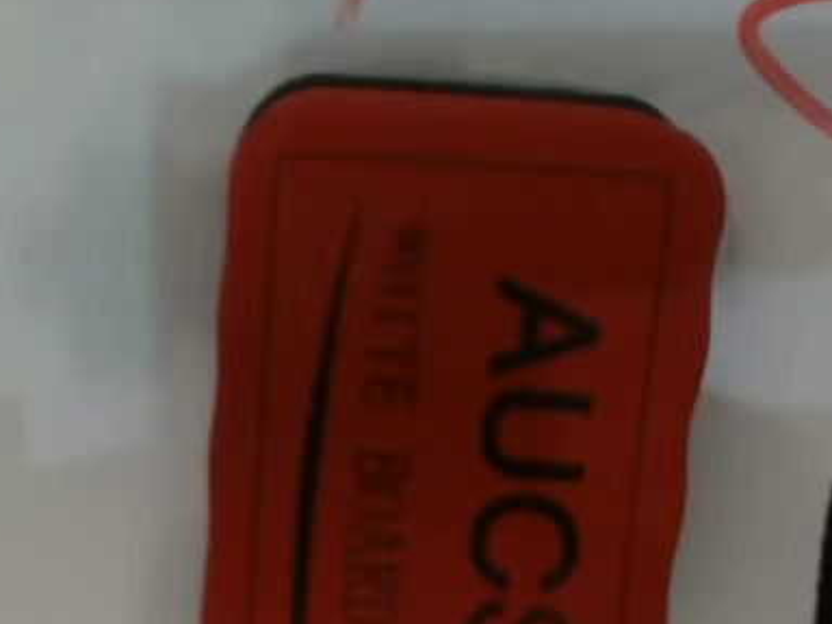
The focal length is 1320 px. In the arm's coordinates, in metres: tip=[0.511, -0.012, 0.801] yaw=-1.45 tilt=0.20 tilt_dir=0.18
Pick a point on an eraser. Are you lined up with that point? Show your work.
Eraser: pixel (475, 449)
Spot straight below the gripper: (330, 409)
Error right in the picture: about 0.018 m
Error up in the picture: about -0.005 m
Picture right, in the arm's axes = (cos(yaw), sin(yaw)) = (cos(-1.45), sin(-1.45)) = (0.121, -0.993)
Picture up, in the arm's axes = (-sin(yaw), cos(yaw)) = (0.993, 0.121)
Move = error right * picture right + error up * picture up = 0.018 * (0.121, -0.993) + (-0.005) * (0.993, 0.121) = (-0.003, -0.018) m
Goal = tip + move = (0.511, -0.012) + (-0.003, -0.018) = (0.508, -0.030) m
Length of the move = sqrt((-0.003)^2 + (-0.018)^2) = 0.018 m
Lined up (within 0.02 m)? 0.018 < 0.02, so yes
